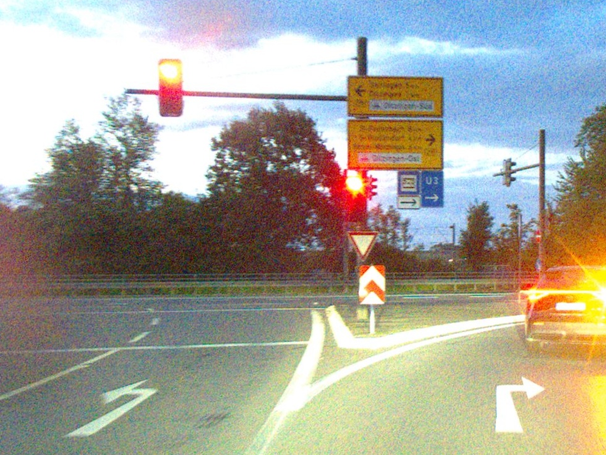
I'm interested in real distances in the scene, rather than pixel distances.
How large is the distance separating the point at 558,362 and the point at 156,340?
31.7 feet

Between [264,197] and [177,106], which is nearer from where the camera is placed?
[177,106]

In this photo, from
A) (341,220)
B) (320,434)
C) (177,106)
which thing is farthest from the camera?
(341,220)

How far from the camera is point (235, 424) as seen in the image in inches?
404

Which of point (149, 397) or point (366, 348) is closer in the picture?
point (149, 397)

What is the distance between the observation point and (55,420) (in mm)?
11176

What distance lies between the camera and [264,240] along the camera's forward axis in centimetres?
6336

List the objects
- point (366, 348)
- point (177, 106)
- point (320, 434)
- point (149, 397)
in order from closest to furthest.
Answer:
point (320, 434)
point (149, 397)
point (366, 348)
point (177, 106)

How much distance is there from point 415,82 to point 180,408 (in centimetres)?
1590

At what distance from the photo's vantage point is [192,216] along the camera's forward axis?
64.7m

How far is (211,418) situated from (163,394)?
2419 millimetres

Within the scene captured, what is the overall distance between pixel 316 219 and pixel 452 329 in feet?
134

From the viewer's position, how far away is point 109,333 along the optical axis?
2553cm

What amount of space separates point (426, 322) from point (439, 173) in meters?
4.15

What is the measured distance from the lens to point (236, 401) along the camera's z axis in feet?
39.9

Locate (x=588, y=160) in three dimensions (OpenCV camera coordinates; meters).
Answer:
(21.81, -4.99, 74.78)

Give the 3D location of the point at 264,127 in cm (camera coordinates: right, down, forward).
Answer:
(-246, -615, 6613)

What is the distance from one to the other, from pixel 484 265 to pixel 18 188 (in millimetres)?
32349

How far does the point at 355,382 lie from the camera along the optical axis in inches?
535

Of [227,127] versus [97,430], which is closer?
[97,430]

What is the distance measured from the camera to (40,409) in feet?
39.9

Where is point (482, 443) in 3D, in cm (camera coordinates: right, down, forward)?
(162, 187, 891)

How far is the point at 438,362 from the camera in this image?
16.4 m
